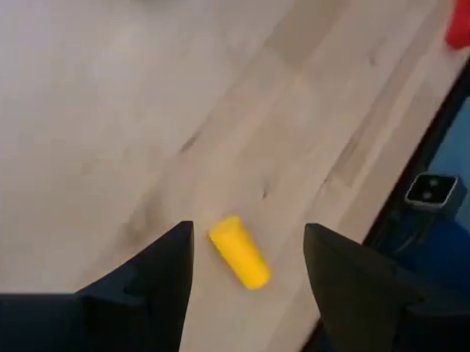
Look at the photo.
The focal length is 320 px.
The physical width of the yellow cylinder located at (239, 252) comes out to 3.2 cm.
At full length, the yellow cylinder located at (239, 252) measures close to 6.9 cm.
